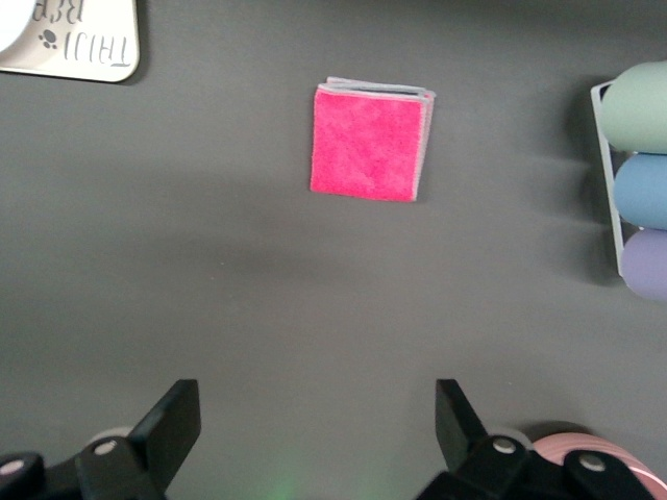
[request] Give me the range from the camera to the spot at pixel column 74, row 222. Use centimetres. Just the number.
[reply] 51.8
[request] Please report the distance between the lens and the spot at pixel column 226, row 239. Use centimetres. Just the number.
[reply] 50.5
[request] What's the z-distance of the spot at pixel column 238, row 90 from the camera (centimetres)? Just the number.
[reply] 44.4
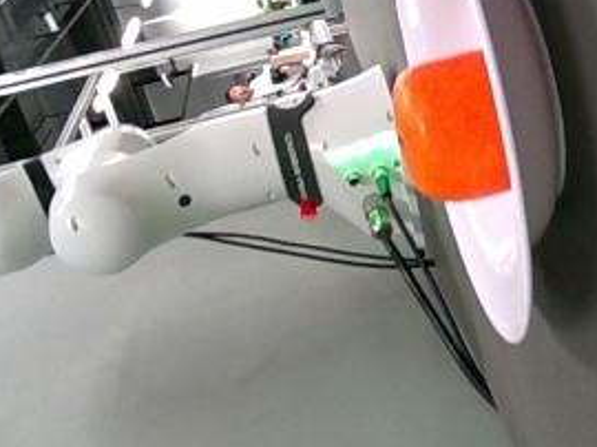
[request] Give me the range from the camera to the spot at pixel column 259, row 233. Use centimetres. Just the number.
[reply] 116.7
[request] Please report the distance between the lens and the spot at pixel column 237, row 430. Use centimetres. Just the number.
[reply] 88.6
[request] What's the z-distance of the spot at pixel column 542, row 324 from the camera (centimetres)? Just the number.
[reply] 46.8
